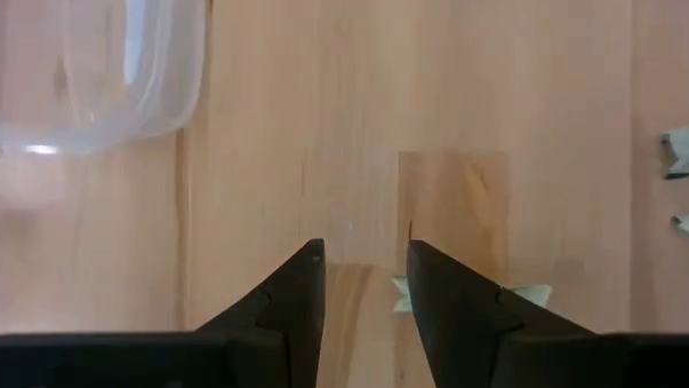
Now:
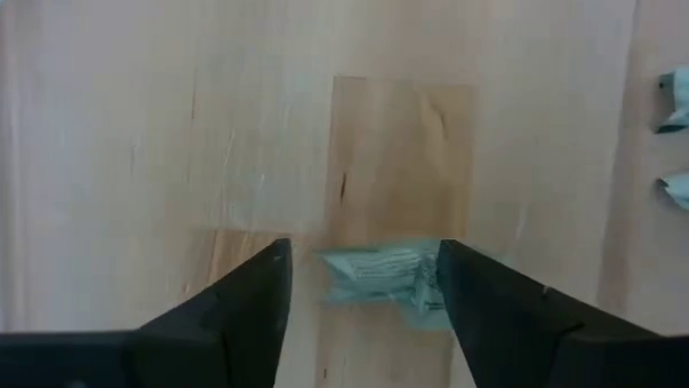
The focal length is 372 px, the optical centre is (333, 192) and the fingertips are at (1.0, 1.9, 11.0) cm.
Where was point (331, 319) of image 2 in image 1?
[403, 329]
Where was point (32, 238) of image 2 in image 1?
[198, 273]
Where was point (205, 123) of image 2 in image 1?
[311, 189]
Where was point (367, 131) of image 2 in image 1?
[425, 189]
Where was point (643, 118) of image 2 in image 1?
[653, 167]
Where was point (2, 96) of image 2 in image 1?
[183, 180]
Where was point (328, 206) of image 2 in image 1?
[399, 245]
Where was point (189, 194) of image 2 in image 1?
[300, 238]
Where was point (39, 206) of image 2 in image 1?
[203, 252]
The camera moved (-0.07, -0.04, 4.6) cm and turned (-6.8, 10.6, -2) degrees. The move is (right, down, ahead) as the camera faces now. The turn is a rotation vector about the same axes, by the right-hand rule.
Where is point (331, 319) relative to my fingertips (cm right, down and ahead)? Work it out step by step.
Match in image 1: (403, 329)
Lens distortion: small
Corrected for the turn = (403, 329) rotated by (6.8, -10.6, 2) degrees = (328, 280)
Shift in y = 280 - 319 = -39 px
Pixels from centre = 280 - 192 = 88 px
Depth = (focal length * move down - pixels from centre * move ahead) / shift = (372 * (-0.04) - 88 * 4.6) / (-39) = (-14.88 - 404.8) / (-39) = -419.68 / (-39) = 10.8 cm
Right of the camera = (x - centre x) * depth / focal length = (331 - 333) * 10.8 / 372 = -0.1 cm
Down from the camera = (y - centre y) * depth / focal length = (319 - 192) * 10.8 / 372 = 3.7 cm
Offset = (right, down, depth) - fingertips = (-0.1, 3.7, 10.8) - (1.0, 1.9, 11.0) = (-1.1, 1.8, -0.2) cm
Between the fingers? maybe
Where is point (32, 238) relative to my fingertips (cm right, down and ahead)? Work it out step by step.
Match in image 1: (198, 273)
Lens distortion: small
Corrected for the turn = (198, 273) rotated by (6.8, -10.6, 2) degrees = (115, 226)
Shift in x = 115 - 32 = 83 px
Pixels from centre = 115 - 333 = -218 px
Depth = (focal length * move right - pixels from centre * move ahead) / shift = (372 * (-0.07) - (-218) * 4.6) / 83 = (-26.04 - (-1002.8)) / 83 = 976.76 / 83 = 11.8 cm
Right of the camera = (x - centre x) * depth / focal length = (32 - 333) * 11.8 / 372 = -9.5 cm
Down from the camera = (y - centre y) * depth / focal length = (238 - 192) * 11.8 / 372 = 1.5 cm
Offset = (right, down, depth) - fingertips = (-9.5, 1.5, 11.8) - (1.0, 1.9, 11.0) = (-10.5, -0.4, 0.8) cm
Between the fingers? no
